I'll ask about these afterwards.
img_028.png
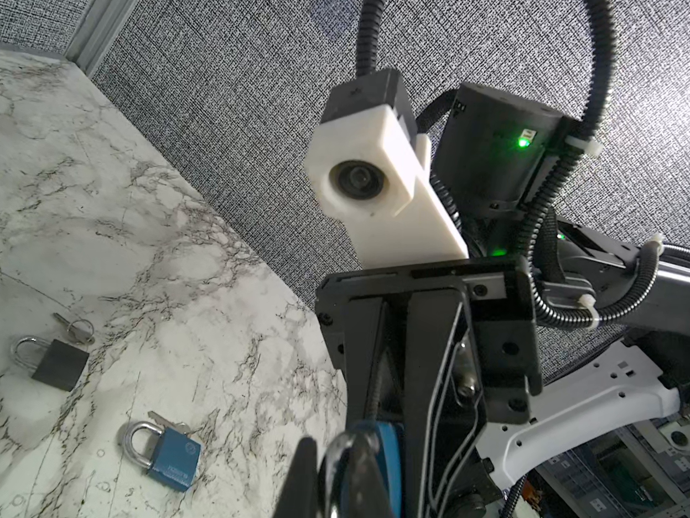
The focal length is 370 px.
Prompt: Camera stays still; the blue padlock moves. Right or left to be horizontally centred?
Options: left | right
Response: right

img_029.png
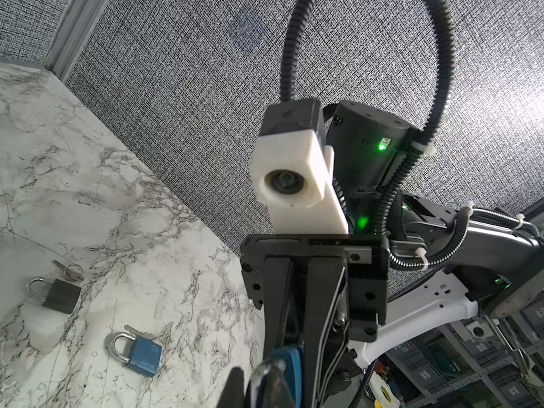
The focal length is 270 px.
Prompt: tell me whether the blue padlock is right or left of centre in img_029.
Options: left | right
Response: left

